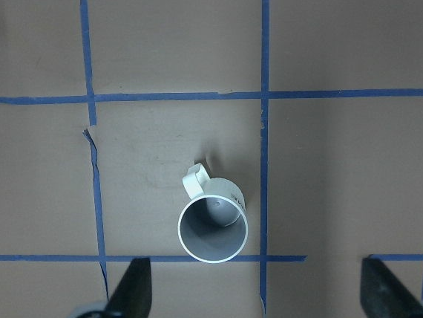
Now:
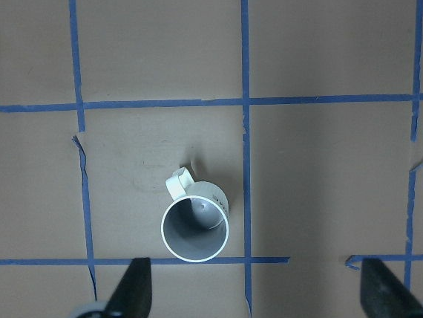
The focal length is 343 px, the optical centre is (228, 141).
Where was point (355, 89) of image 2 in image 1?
[380, 83]
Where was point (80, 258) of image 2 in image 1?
[91, 254]
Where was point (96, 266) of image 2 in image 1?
[107, 263]
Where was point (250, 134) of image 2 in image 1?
[268, 130]
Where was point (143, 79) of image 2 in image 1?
[157, 71]
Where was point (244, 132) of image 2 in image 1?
[262, 127]
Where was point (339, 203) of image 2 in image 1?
[359, 201]
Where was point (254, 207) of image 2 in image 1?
[271, 205]
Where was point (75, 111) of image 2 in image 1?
[86, 104]
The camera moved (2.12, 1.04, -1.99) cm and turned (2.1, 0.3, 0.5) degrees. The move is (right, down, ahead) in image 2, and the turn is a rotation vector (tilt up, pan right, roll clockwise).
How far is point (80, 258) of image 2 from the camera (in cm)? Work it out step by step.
In image 1: (91, 254)
Lens distortion: small
With the camera's turn undone = (91, 254) rotated by (-2.1, -0.3, -0.5) degrees = (88, 270)
Shift in y = 270 - 258 = 12 px
Pixels from centre = 270 - 141 = 129 px
Depth = (focal length * move down - pixels from centre * move ahead) / shift = (343 * 1.04 - 129 * (-1.99)) / 12 = (356.72 - (-256.71)) / 12 = 613.43 / 12 = 51.1 cm
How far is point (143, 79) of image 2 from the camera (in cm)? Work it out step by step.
In image 1: (157, 71)
Lens distortion: small
With the camera's turn undone = (157, 71) rotated by (-2.1, -0.3, -0.5) degrees = (155, 85)
Shift in x = 155 - 143 = 12 px
Pixels from centre = 155 - 228 = -73 px
Depth = (focal length * move right - pixels from centre * move ahead) / shift = (343 * 2.12 - (-73) * (-1.99)) / 12 = (727.16 - 145.27) / 12 = 581.89 / 12 = 48.5 cm
